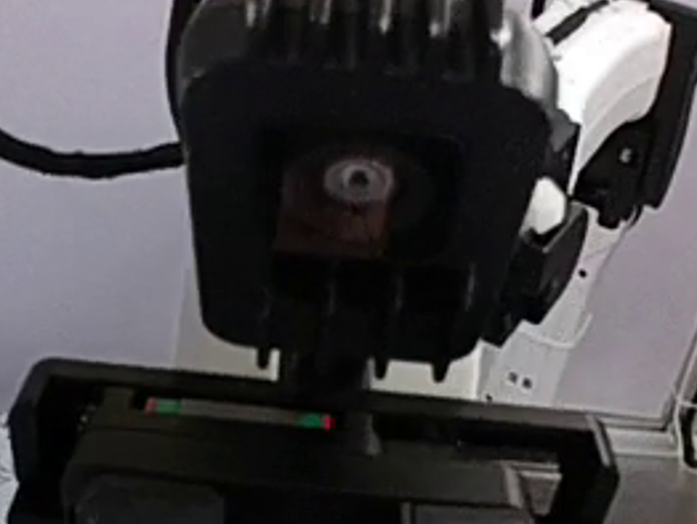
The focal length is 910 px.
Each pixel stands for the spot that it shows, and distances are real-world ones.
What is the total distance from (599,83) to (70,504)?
0.317 metres

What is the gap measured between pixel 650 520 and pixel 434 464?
2.344 ft

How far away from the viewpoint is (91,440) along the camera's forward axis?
13.2cm

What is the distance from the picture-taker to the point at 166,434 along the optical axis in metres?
0.137

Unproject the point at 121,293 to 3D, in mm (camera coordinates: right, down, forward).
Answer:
(-207, 28, 811)

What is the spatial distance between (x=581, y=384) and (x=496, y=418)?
0.769 meters

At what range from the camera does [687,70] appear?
0.447 meters

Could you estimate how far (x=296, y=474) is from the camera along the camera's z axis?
0.130 m

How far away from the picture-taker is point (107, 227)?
780mm

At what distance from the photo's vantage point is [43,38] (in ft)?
2.276

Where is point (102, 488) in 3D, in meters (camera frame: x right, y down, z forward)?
(-0.035, 0.032, 0.123)

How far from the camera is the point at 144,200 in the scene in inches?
30.27

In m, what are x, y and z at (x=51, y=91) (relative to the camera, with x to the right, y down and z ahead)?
(-0.242, -0.145, 0.715)

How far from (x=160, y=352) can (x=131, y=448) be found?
72.6 cm

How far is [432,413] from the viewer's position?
0.494ft

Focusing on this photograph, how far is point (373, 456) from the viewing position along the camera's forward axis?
13.8cm
